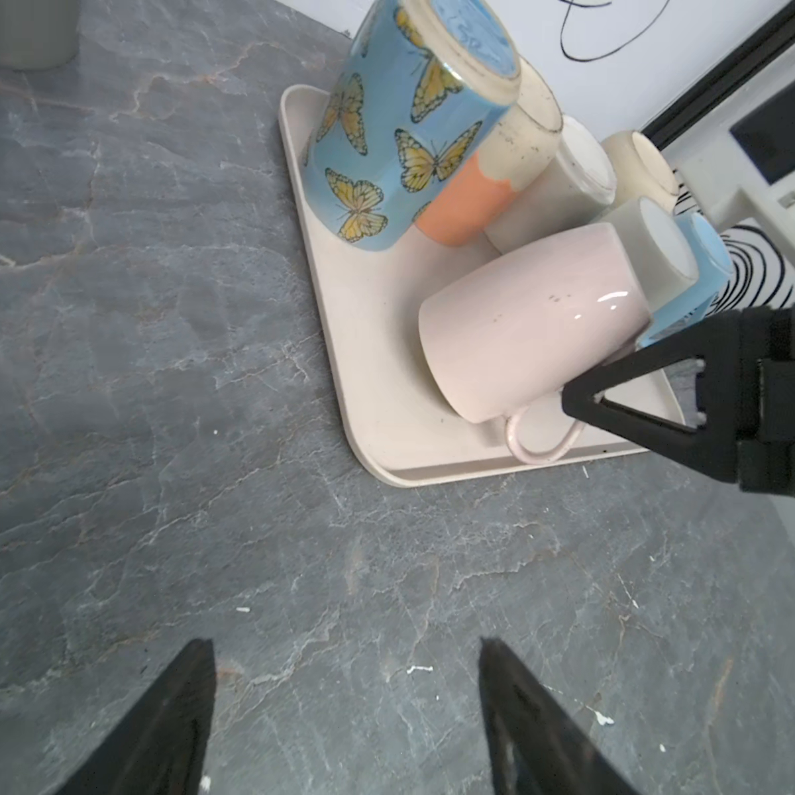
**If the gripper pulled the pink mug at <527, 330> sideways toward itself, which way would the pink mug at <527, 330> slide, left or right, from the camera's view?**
Left

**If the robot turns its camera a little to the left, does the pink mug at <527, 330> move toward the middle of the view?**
No

